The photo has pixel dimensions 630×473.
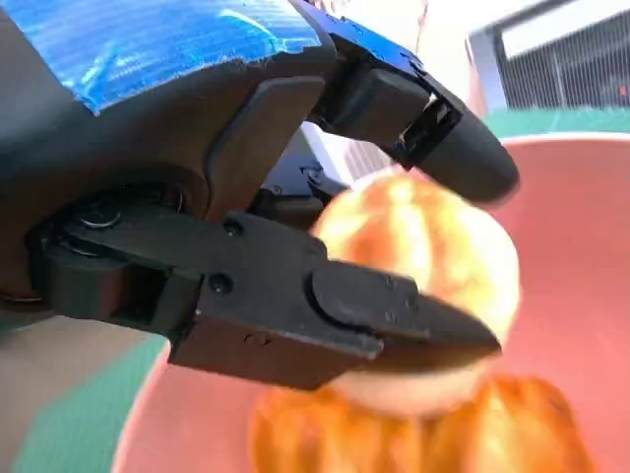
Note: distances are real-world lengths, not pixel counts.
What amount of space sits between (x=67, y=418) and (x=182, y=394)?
10.59 inches

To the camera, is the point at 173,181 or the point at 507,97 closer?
the point at 173,181

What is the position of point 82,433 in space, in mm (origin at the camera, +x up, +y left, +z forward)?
(-154, 183, 303)

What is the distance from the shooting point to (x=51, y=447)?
0.307 metres

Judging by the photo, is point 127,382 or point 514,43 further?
point 514,43

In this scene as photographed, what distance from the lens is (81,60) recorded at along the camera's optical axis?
0.051 meters

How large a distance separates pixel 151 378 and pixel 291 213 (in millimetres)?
80

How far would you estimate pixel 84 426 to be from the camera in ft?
1.017

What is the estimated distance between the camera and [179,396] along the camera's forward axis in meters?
0.142

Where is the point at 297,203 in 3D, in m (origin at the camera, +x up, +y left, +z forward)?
(0.012, 0.005, 0.129)

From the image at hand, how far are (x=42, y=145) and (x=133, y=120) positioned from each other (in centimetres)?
1.2

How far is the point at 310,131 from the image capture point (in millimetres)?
1283

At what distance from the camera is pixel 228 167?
0.072 metres

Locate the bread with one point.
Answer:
[424,245]

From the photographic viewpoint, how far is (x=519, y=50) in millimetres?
782

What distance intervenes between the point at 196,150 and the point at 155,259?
1.9 centimetres

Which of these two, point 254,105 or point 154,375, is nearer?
point 254,105

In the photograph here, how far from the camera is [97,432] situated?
29.4 centimetres
